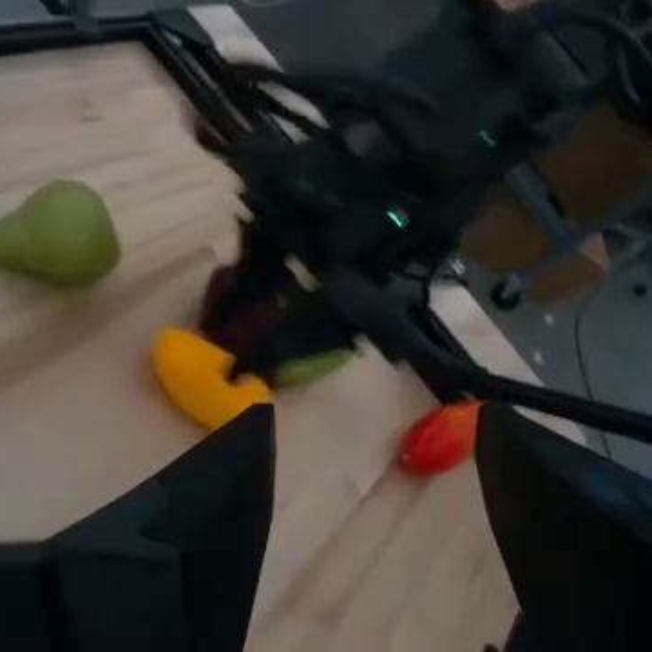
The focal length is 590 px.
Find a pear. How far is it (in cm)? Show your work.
Pixel: (53, 241)
Opposite edges: (33, 273), (52, 181)
Apparent size = sqrt((52 - 33)^2 + (273 - 181)^2) = 94 px
True size: about 7.0 cm
Distance = focal length * true size / apparent size = 590 * 7.0 / 94 = 43.9 cm
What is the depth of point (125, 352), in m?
0.47
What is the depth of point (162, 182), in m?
0.58
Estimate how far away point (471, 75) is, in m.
0.28
